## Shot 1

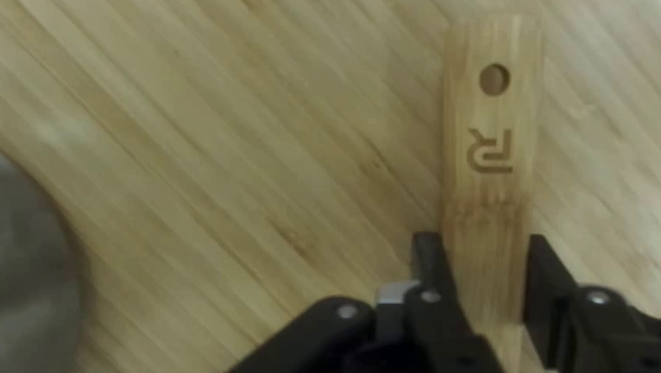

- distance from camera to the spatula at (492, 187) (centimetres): 14
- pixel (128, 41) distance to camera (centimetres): 17
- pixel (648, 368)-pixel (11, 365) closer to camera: pixel (648, 368)
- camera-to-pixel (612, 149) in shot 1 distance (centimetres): 16
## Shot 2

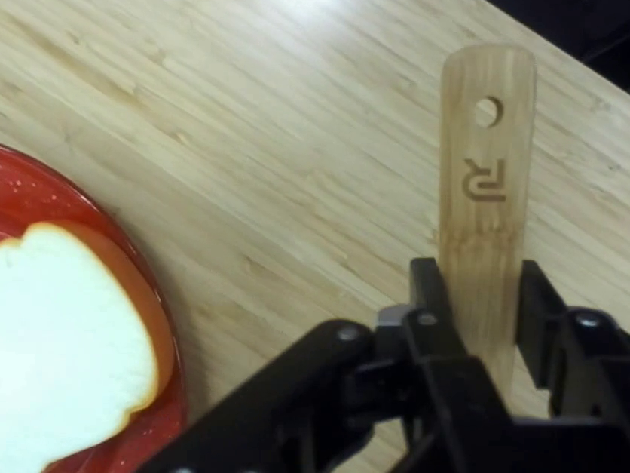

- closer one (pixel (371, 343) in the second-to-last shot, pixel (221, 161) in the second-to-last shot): pixel (371, 343) in the second-to-last shot
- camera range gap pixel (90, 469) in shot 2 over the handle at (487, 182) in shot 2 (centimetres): 17
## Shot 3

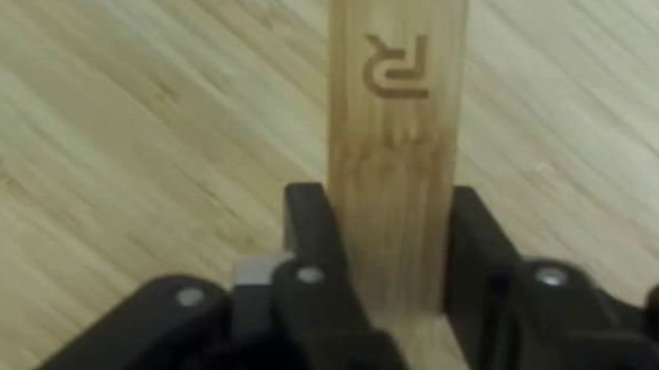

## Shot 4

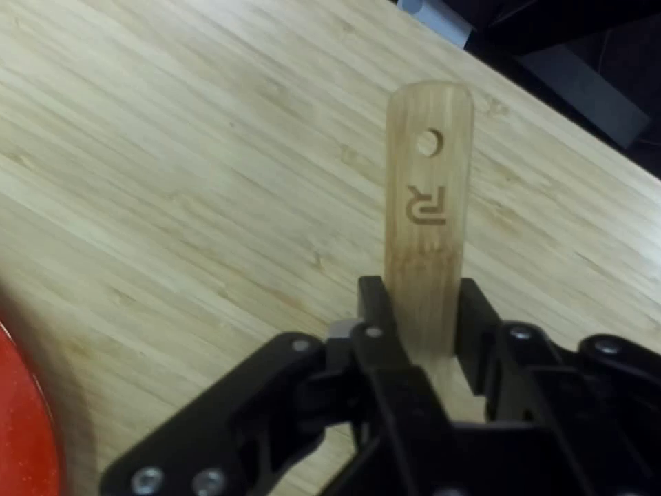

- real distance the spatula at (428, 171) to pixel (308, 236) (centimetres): 10
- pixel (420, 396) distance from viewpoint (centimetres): 9
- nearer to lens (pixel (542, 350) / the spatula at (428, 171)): pixel (542, 350)
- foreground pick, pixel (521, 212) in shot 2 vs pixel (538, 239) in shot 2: pixel (521, 212) in shot 2
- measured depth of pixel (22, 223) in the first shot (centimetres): 16
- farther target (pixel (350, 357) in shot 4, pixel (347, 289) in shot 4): pixel (347, 289) in shot 4
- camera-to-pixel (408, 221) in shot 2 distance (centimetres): 28
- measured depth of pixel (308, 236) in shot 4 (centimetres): 23
